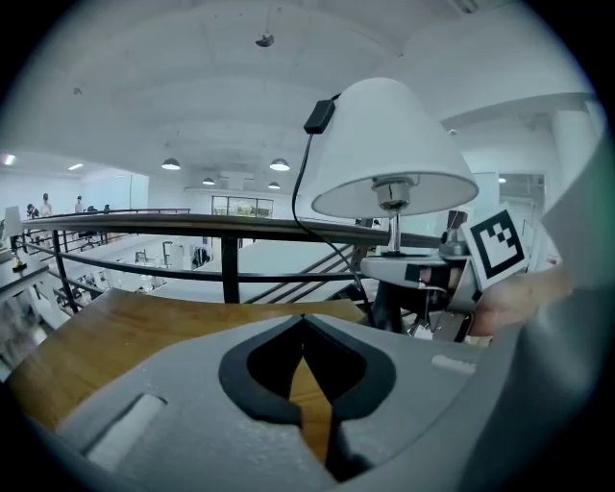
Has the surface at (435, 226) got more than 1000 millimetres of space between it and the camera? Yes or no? yes
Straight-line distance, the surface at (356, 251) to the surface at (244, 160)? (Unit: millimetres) Around 5248 millimetres, point to point.
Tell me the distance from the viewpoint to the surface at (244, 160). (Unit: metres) It's about 4.881 metres away.
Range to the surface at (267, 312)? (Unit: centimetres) That's 44.1 centimetres.
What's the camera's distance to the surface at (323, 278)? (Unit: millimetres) It's about 646 millimetres away.
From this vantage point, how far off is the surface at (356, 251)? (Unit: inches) Somewhere near 94.4 inches.
